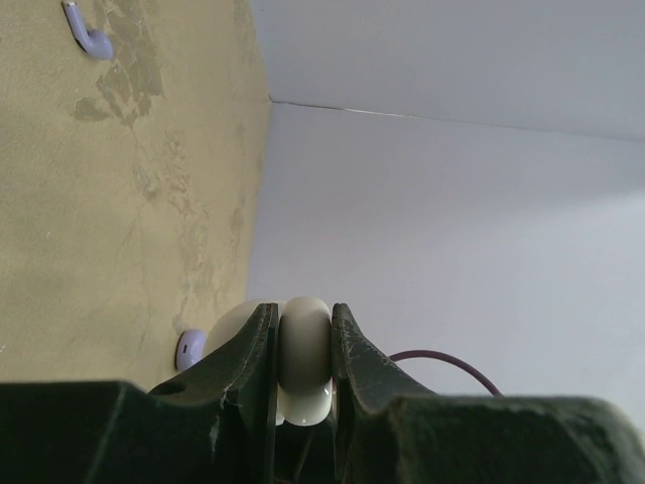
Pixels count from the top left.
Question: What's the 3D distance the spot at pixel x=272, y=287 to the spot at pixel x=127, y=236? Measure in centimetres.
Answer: Somewhere around 52.5 centimetres.

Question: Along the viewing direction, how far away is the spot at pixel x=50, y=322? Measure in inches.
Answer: 8.4 inches, roughly.

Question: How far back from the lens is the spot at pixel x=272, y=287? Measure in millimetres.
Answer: The spot at pixel x=272, y=287 sits about 802 millimetres away.

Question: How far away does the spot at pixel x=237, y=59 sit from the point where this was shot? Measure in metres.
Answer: It's about 0.537 metres away.

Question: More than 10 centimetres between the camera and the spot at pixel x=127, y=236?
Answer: yes

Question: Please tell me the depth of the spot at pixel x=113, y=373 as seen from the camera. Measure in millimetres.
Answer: The camera is 287 millimetres from the spot at pixel x=113, y=373.

